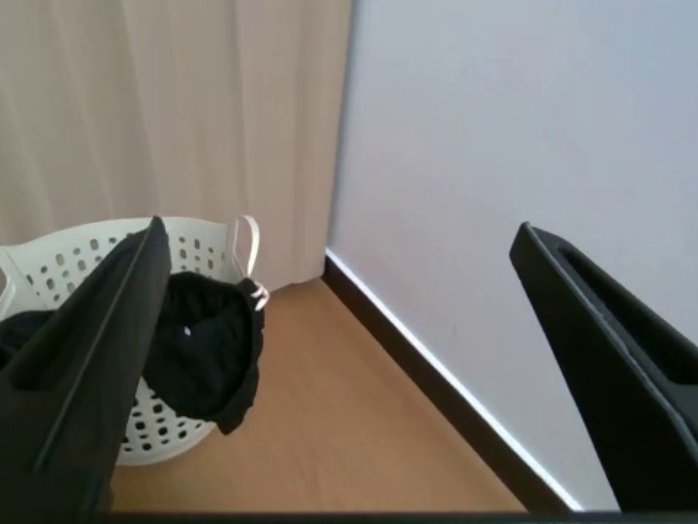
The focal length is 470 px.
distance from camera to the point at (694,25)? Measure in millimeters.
491 mm
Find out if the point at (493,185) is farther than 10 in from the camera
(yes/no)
Yes
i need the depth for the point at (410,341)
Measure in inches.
41.7 in
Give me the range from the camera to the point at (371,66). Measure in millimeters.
908 mm
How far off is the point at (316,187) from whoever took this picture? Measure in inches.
43.2 in
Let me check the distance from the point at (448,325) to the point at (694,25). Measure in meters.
0.596 m
